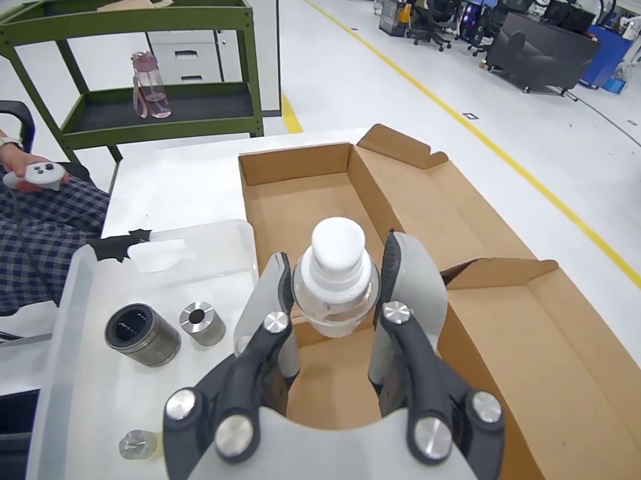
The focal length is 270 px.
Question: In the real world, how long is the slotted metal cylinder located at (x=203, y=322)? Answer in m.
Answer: ~0.059 m.

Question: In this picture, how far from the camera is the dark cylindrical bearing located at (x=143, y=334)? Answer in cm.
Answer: ~26.9 cm.

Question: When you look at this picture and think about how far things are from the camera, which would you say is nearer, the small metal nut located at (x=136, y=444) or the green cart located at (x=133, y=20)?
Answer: The small metal nut.

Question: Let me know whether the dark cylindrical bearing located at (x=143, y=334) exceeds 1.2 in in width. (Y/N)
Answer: Y.

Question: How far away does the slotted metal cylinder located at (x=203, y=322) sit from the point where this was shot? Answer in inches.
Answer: ~11.8 in.

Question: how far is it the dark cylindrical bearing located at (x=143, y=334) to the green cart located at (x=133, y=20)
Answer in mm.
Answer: ~843 mm.

